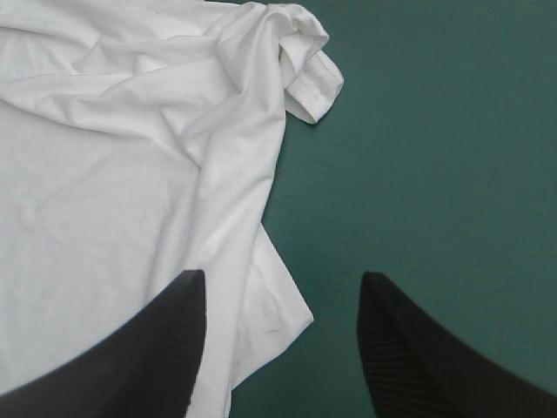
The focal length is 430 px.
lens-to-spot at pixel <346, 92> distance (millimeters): 370
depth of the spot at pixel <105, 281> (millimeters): 343
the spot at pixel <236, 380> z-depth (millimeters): 325
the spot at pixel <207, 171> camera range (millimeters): 355
